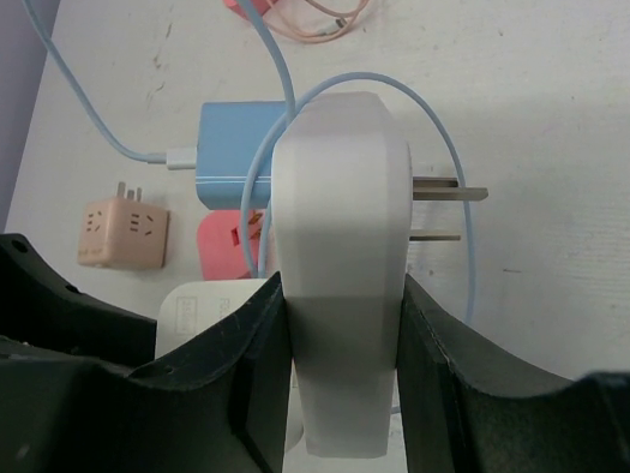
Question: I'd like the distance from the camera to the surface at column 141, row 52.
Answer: Approx. 54.6 cm

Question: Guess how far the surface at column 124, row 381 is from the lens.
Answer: Approx. 4.3 cm

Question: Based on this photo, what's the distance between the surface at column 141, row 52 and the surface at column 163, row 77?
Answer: Approx. 6.9 cm

